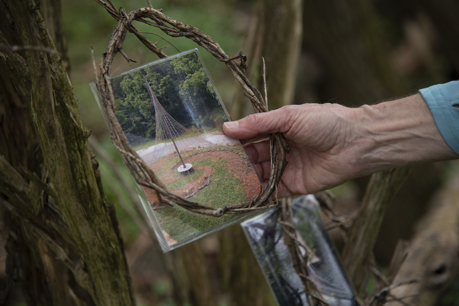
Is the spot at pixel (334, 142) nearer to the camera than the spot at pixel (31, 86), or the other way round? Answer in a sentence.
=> I'd say the spot at pixel (31, 86).
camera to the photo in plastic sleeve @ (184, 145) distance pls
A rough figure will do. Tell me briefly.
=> 14 inches or so.
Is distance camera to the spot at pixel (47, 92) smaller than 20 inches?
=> Yes.
